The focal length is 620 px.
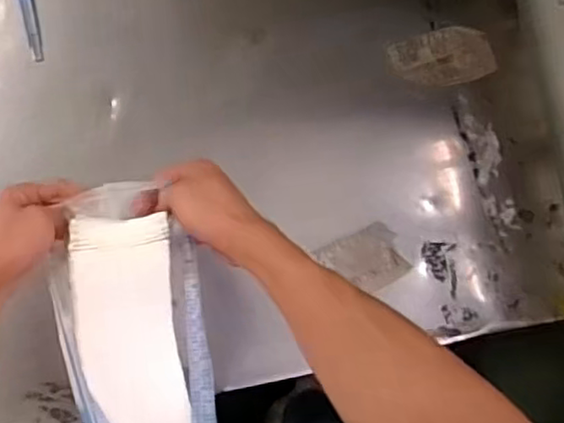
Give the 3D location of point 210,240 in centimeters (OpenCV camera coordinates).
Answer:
(-6.5, 2.5, 54.4)

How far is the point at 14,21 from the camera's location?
67.5cm

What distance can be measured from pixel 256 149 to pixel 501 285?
0.34m

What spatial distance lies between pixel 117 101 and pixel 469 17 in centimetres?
50.6

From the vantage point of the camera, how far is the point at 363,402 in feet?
1.45

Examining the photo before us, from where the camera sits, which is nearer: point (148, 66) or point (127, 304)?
point (127, 304)

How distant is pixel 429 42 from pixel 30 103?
49.7cm

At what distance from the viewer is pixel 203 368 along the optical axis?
575 millimetres

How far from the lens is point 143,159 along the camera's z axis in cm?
72.1

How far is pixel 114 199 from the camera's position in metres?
0.58

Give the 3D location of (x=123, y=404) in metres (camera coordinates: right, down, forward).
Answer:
(-0.143, 0.171, 0.549)

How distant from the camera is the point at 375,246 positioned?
79.4 centimetres

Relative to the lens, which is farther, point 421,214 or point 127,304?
point 421,214

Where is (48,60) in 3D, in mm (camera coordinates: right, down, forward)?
(-277, -179, 689)

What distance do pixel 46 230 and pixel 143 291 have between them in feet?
0.34

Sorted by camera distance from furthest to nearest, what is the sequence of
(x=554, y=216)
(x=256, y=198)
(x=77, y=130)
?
(x=554, y=216) → (x=256, y=198) → (x=77, y=130)

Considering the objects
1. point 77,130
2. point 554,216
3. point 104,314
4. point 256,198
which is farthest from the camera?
point 554,216

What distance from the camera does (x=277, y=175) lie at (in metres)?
0.78

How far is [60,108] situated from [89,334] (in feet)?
0.97

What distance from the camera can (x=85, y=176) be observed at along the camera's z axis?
0.70m

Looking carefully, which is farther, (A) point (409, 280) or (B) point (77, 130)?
(A) point (409, 280)

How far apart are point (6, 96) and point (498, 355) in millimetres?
1242

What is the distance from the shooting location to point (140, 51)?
0.72 m
